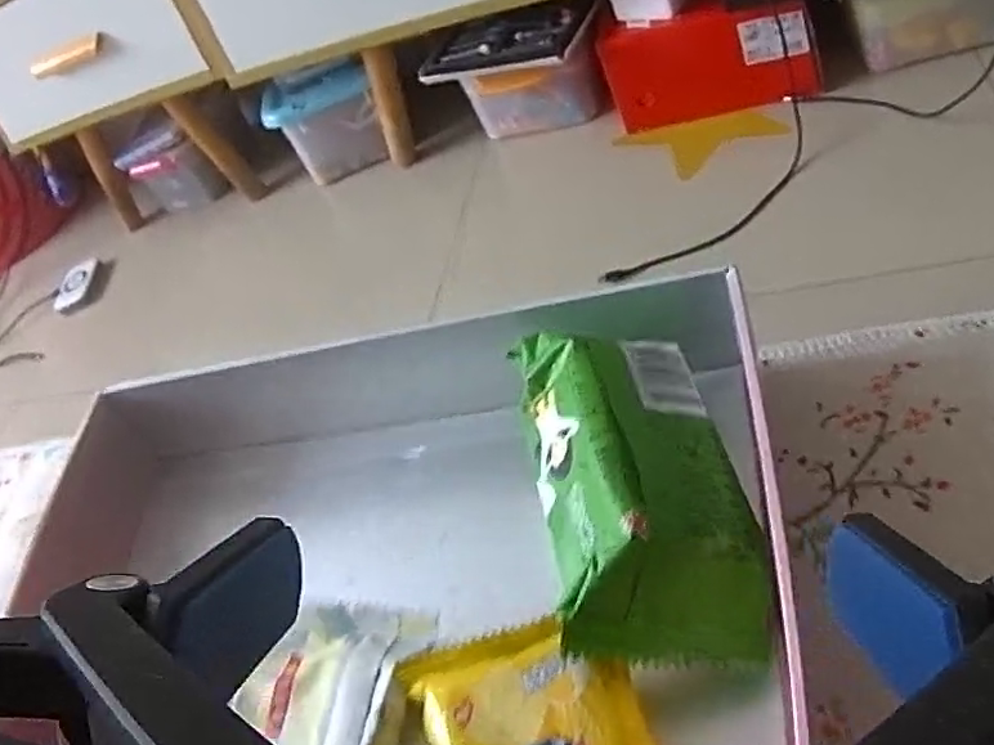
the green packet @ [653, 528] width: 5.4 centimetres
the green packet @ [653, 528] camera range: 23.6 centimetres
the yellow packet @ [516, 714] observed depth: 23.1 centimetres
